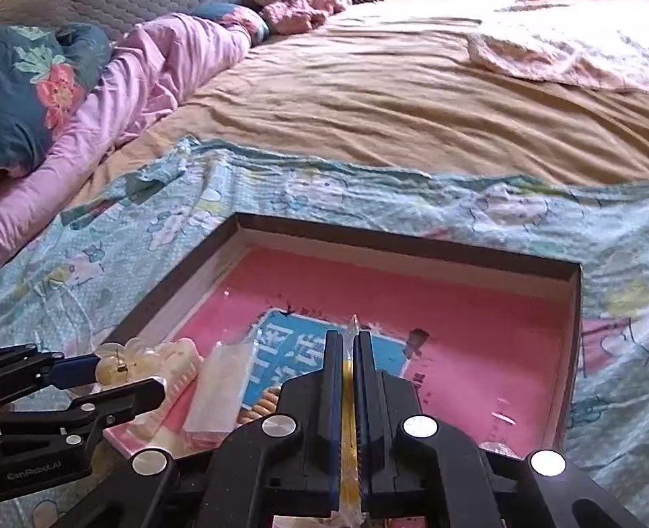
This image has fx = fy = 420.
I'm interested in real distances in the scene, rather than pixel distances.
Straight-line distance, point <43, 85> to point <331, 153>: 20.3 inches.
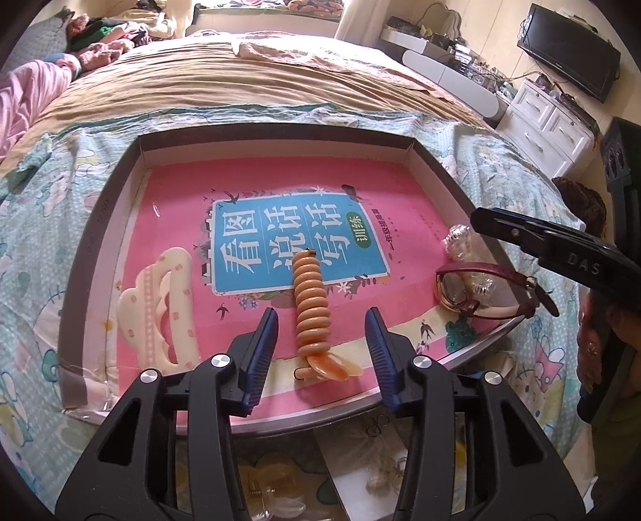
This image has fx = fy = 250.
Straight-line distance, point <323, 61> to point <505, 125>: 49.5 inches.
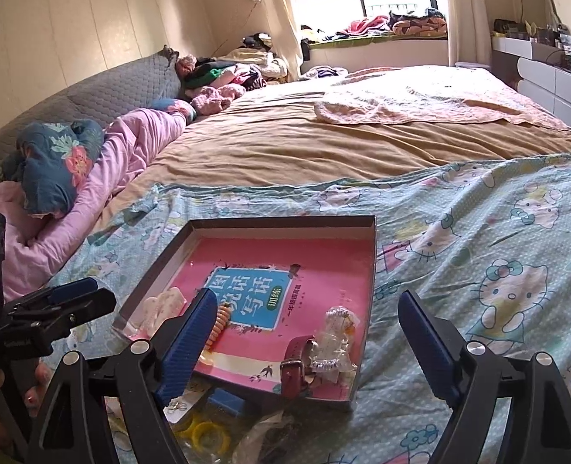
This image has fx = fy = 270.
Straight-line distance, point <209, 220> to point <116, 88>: 66.1 inches.
